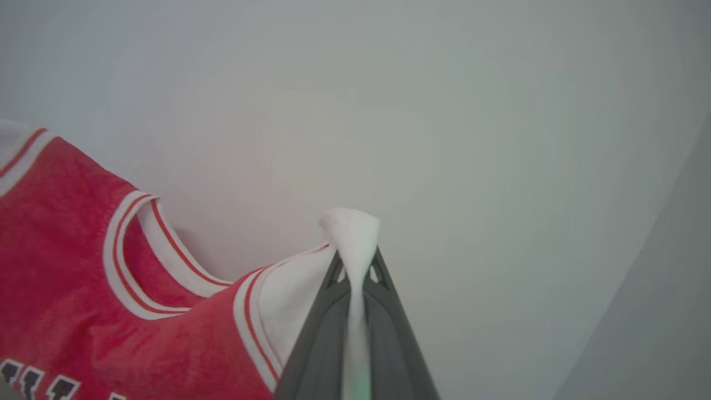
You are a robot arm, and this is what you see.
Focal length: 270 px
* **the spot at pixel 426,239 depth (from camera):** 8.4 inches.
* **the spot at pixel 574,354 depth (from camera):** 8.8 inches.
* **distance camera to the spot at pixel 414,178:** 8.3 inches.
* **the spot at pixel 489,317 distance to camera:** 8.9 inches.
* **range the spot at pixel 414,178 to the spot at pixel 432,282:** 3.5 inches.
* **the spot at pixel 503,312 range from camera:** 8.7 inches.
* **estimated depth of the spot at pixel 432,282:** 8.9 inches.
* **3D dist the spot at pixel 503,312 to the spot at pixel 426,239:** 3.6 inches.
